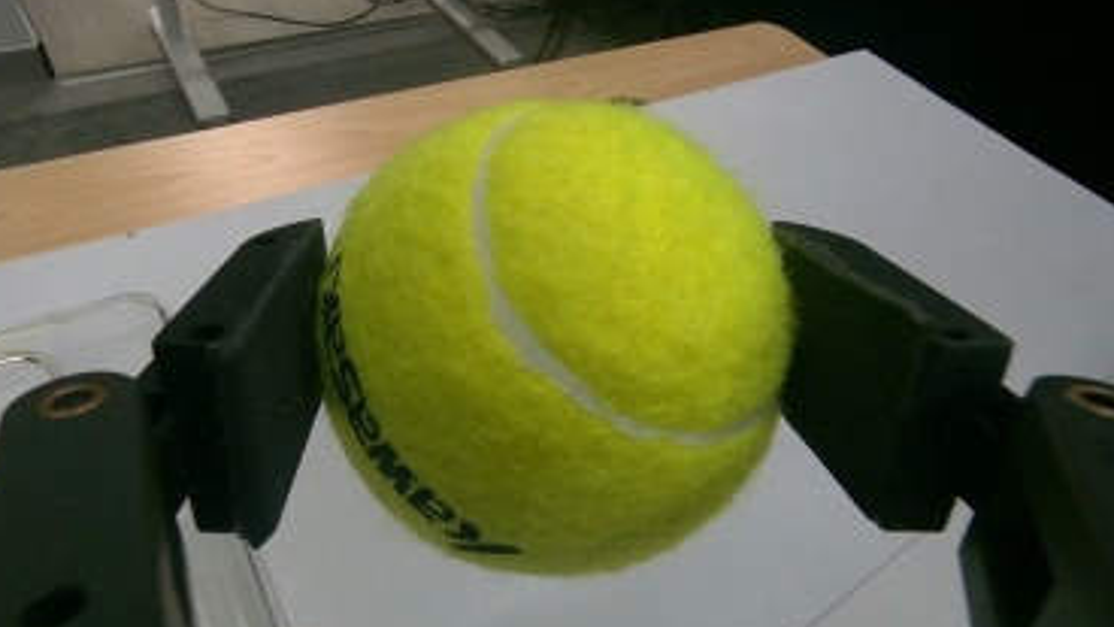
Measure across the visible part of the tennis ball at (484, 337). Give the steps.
True size ≈ 6.7 cm
Edge pixels: (319, 337), (791, 337)
Size in the image = 791 − 319 = 472 px
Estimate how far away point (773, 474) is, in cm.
28.0
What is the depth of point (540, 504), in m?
0.081
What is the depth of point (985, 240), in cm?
41.8
